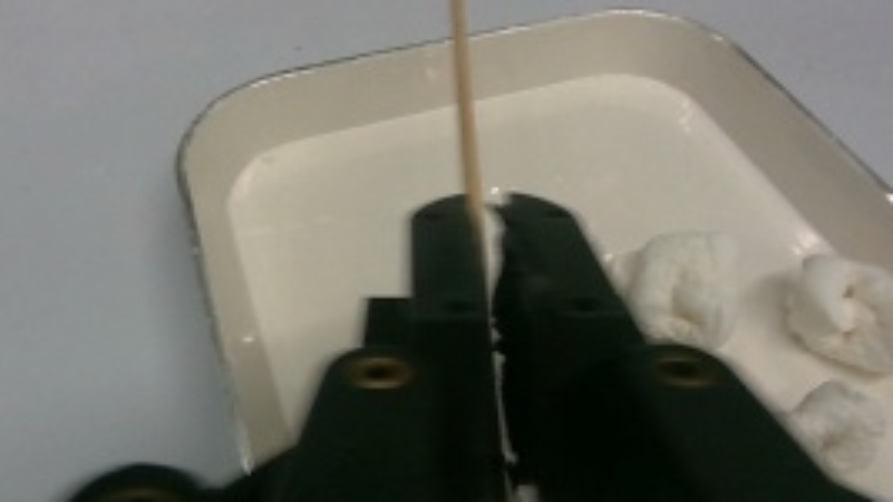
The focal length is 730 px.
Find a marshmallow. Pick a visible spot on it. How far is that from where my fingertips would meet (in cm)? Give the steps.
Where the fingertips would meet: at (479, 283), depth ≈ 11.4 cm
Marshmallow: at (857, 319), depth ≈ 15.4 cm
Forward = object depth − fingertip depth = 15.4 − 11.4 = 4.0 cm
Right of the fingertips ≈ 8.4 cm
Down from the fingertips ≈ 1.1 cm
Total distance = √(forward² + right² + down²) = √(4.0² + 8.4² + 1.1²) = 9.4 cm
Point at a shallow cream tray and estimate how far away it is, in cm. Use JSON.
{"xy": [637, 122], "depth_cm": 20.3}
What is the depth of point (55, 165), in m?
0.189
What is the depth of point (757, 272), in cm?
17.0
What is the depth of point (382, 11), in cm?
23.7
